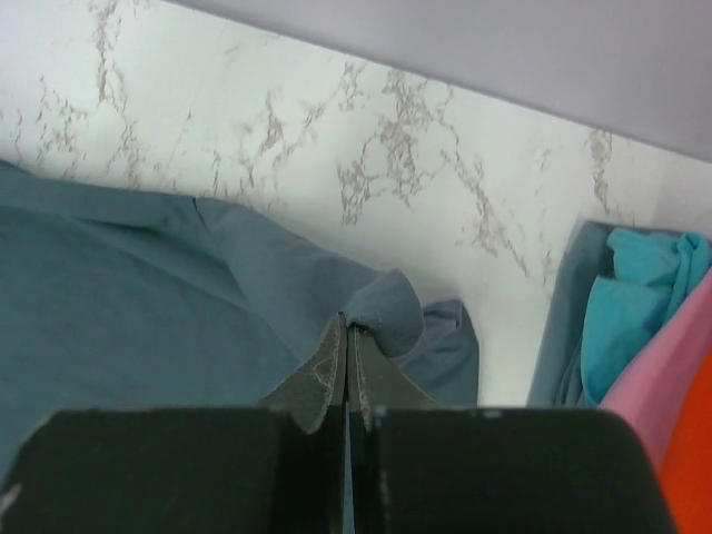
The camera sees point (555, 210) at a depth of 34 cm.
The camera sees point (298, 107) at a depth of 35 cm.
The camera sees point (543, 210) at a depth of 34 cm.
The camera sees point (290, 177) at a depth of 34 cm.
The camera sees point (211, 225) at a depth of 32 cm.
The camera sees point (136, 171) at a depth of 35 cm.
